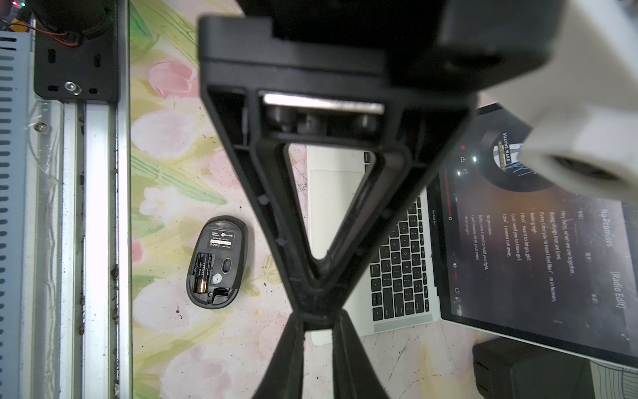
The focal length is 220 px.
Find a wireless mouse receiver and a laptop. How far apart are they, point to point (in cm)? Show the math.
Wireless mouse receiver: at (216, 269), depth ≈ 25.4 cm
Laptop: at (506, 255), depth ≈ 30.4 cm
Offset in the image plane ≈ 37.3 cm
Depth offset = 30.4 - 25.4 = 5.0 cm
Straight-line distance = √(offset in the image plane² + depth offset²) = √(37.3² + 5.0²) = 37.6 cm
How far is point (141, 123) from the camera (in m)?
0.276
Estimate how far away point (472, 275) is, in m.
0.330
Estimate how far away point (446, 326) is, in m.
0.369
